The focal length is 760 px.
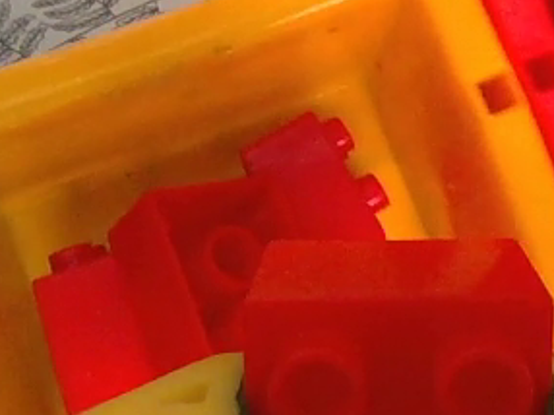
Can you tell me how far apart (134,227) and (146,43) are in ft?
0.154

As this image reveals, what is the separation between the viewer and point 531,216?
127 mm

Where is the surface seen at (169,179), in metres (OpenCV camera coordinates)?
(-0.027, -0.008, 0.201)

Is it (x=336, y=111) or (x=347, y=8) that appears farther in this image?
(x=336, y=111)

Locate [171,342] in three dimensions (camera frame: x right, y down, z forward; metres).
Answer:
(-0.021, 0.027, 0.164)

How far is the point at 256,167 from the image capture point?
172 mm

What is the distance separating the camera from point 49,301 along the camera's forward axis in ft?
0.555

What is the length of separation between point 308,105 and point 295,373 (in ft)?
0.431

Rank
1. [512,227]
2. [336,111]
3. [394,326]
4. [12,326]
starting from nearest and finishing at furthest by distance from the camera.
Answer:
[394,326], [512,227], [12,326], [336,111]

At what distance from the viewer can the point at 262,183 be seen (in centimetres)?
16.8

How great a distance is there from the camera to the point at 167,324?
0.536ft

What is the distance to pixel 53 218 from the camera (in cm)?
19.9

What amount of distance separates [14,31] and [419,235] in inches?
4.74

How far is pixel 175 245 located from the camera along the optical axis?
0.513ft

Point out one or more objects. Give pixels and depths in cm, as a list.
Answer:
- red brick (394, 334): 7.5 cm
- yellow-orange bin (413, 43): 14.4 cm

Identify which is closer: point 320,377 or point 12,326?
point 320,377

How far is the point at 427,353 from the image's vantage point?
75mm

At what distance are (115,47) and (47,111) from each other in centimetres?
1.5
